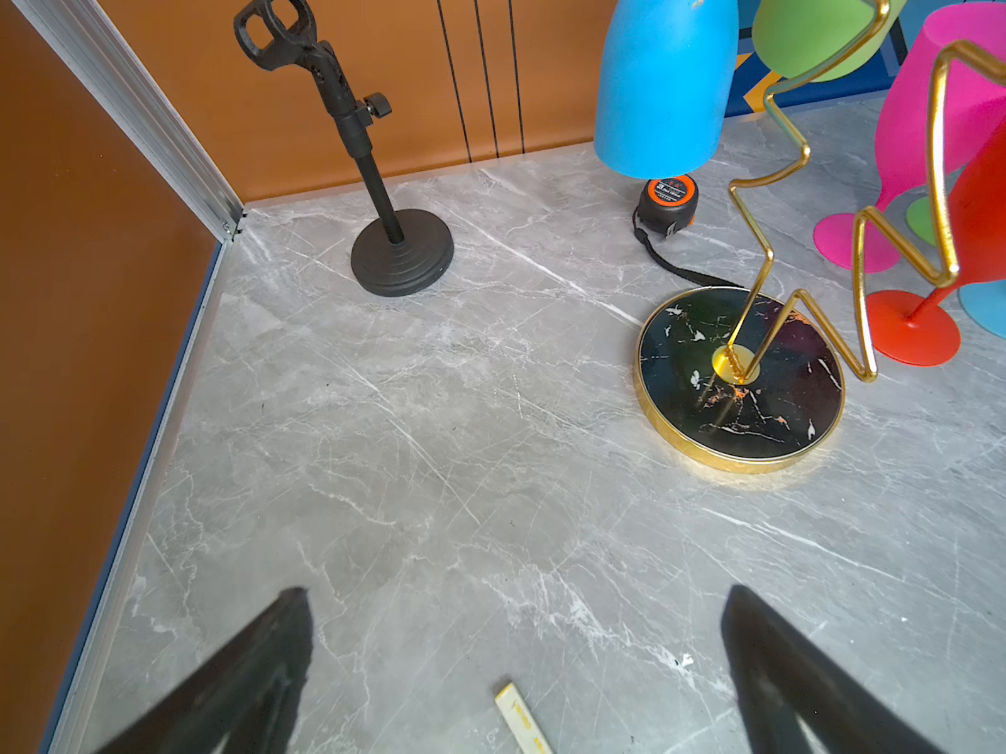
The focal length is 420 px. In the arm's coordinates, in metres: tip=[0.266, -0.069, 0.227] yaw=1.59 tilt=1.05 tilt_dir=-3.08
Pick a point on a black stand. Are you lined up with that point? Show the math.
Black stand: at (405, 244)
Spot straight below the gripper: (548, 647)
Error right in the image ~ -0.136 m
Error up in the image ~ 0.339 m
Image right, in the arm's axes = (cos(yaw), sin(yaw)) = (cos(1.59), sin(1.59)) = (-0.019, 1.000)
Image up, in the arm's axes = (-sin(yaw), cos(yaw)) = (-1.000, -0.019)
Move = error right * image right + error up * image up = -0.136 * (-0.019, 1.000) + 0.339 * (-1.000, -0.019) = (-0.336, -0.142) m
Goal = tip + move = (0.266, -0.069) + (-0.336, -0.142) = (-0.070, -0.211) m
Distance to move = sqrt((-0.336)**2 + (-0.142)**2) = 0.365 m
Lined up (within 0.02 m)? 0.365 >= 0.02, so no
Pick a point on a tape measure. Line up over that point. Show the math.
Tape measure: at (669, 195)
Spot straight below the gripper: (548, 647)
Error right in the image ~ 0.137 m
Error up in the image ~ 0.357 m
Image right, in the arm's axes = (cos(yaw), sin(yaw)) = (cos(1.59), sin(1.59)) = (-0.019, 1.000)
Image up, in the arm's axes = (-sin(yaw), cos(yaw)) = (-1.000, -0.019)
Move = error right * image right + error up * image up = 0.137 * (-0.019, 1.000) + 0.357 * (-1.000, -0.019) = (-0.360, 0.130) m
Goal = tip + move = (0.266, -0.069) + (-0.360, 0.130) = (-0.094, 0.061) m
Distance to move = sqrt((-0.360)**2 + 0.130**2) = 0.383 m
Lined up already (within 0.02 m)? 0.383 >= 0.02, so no
